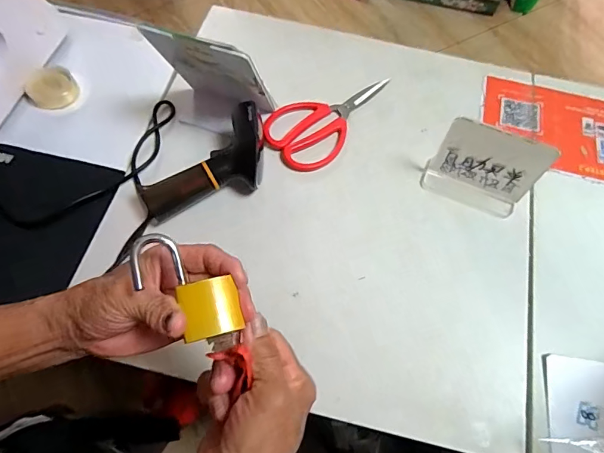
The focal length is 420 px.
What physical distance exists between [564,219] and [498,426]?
0.833 ft

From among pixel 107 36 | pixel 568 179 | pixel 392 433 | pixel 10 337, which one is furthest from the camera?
pixel 107 36

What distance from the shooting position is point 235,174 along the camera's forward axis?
1.535 feet

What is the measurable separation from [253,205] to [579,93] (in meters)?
0.491

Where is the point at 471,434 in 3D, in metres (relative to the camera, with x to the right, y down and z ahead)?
(0.160, 0.197, 0.392)

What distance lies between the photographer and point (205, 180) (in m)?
0.469

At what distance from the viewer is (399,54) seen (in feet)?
1.907

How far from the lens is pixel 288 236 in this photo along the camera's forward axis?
1.538 feet

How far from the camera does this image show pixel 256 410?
0.238 meters

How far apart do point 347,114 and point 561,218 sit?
0.289m

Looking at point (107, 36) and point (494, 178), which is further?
point (107, 36)

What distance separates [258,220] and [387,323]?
7.10 inches

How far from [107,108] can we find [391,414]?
500mm

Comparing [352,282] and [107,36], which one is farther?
[107,36]

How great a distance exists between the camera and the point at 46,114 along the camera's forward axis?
0.550m

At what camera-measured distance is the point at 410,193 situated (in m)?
0.500

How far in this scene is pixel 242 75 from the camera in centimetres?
43.9

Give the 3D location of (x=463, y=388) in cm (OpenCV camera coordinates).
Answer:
(16.2, 16.3, 41.6)

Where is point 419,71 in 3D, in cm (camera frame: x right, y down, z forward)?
(16.0, -21.2, 57.0)

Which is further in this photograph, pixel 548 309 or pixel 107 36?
pixel 107 36

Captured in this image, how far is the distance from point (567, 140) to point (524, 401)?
13.19 inches

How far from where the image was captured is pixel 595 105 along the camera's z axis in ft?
1.852

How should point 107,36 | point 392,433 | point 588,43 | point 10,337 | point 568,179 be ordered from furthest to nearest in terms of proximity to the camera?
point 588,43
point 107,36
point 568,179
point 392,433
point 10,337
